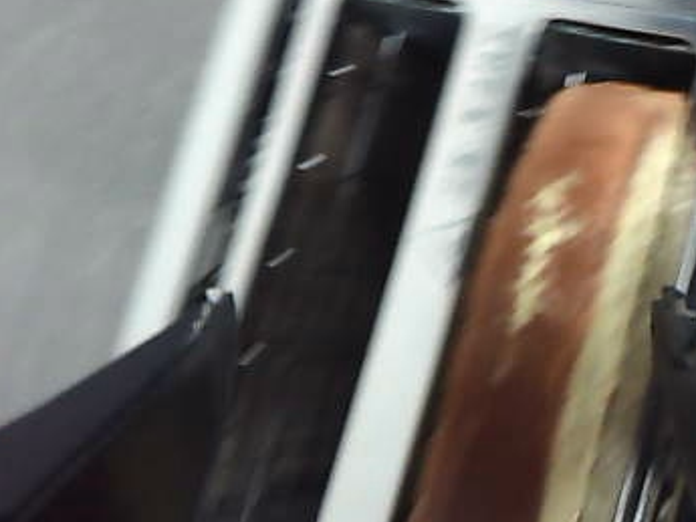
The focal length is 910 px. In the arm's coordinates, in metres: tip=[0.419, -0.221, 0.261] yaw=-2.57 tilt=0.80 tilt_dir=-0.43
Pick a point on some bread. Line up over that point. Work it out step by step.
Bread: at (573, 297)
Spot straight below the gripper: (527, 333)
Offset right in the picture ~ 0.008 m
Offset up in the picture ~ 0.005 m
Picture right, in the arm's axes = (cos(yaw), sin(yaw)) = (cos(-2.57), sin(-2.57)) = (-0.841, -0.541)
Picture up, in the arm's axes = (-sin(yaw), cos(yaw)) = (0.541, -0.841)
Move = offset right * picture right + offset up * picture up = 0.008 * (-0.841, -0.541) + 0.005 * (0.541, -0.841) = (-0.004, -0.009) m
New position = tip + move = (0.419, -0.221) + (-0.004, -0.009) = (0.415, -0.230) m
Length of the move = sqrt((-0.004)**2 + (-0.009)**2) = 0.010 m
Lined up to begin with (within 0.02 m)? 0.010 < 0.02, so yes
